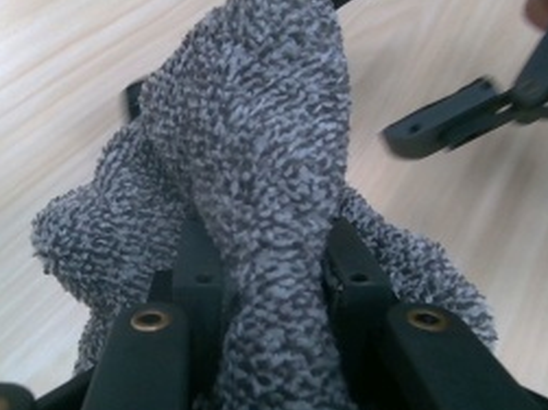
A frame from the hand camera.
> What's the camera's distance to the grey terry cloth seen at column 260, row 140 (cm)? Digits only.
8
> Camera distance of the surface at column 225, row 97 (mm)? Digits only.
80
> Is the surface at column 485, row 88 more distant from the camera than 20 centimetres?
no
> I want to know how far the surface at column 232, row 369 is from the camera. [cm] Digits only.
7
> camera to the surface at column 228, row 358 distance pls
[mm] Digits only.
70
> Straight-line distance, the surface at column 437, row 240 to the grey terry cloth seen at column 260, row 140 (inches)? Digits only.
8
